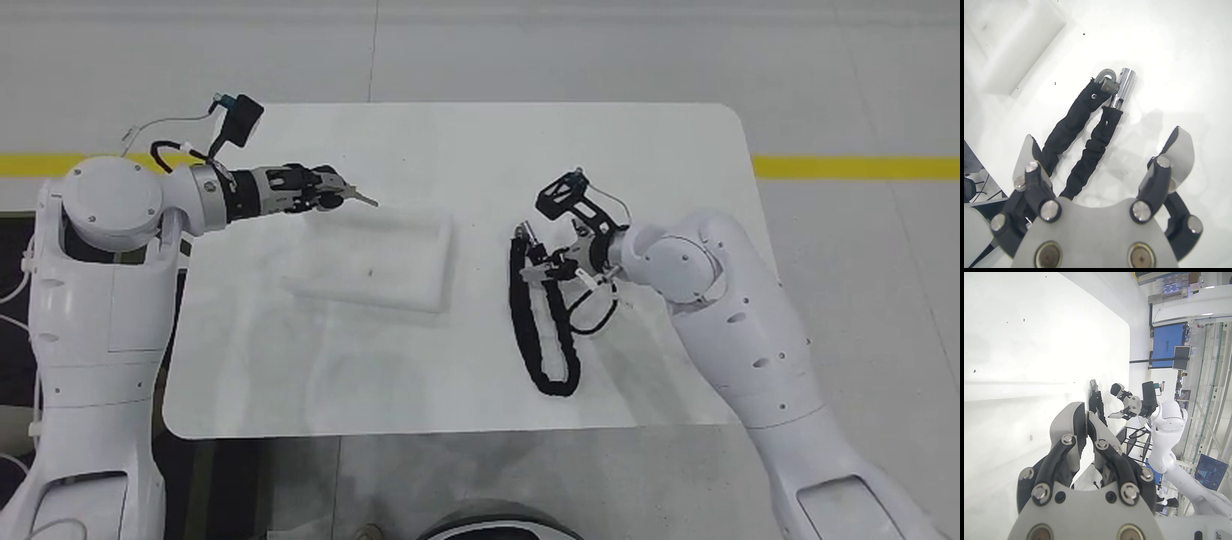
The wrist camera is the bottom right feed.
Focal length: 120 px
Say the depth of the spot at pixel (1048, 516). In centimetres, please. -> 4.6 centimetres
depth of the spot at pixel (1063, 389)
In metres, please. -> 0.317 metres
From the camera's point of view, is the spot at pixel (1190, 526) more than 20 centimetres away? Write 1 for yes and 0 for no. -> 1
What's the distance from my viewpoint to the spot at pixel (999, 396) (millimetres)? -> 189 millimetres
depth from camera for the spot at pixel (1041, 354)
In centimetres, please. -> 25.2 centimetres
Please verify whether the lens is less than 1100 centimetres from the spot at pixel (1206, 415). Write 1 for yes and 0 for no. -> 1
